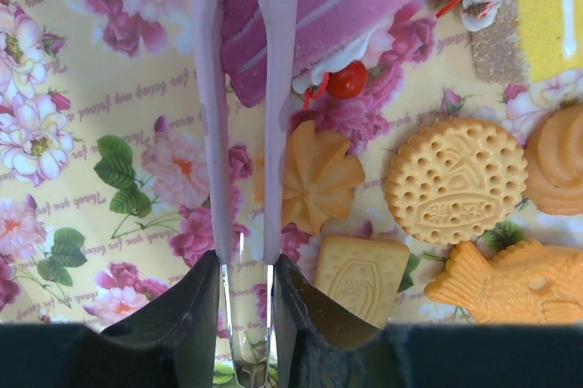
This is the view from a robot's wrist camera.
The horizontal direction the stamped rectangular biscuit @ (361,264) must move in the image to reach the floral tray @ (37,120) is left.
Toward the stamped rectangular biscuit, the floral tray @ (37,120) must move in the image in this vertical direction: down.
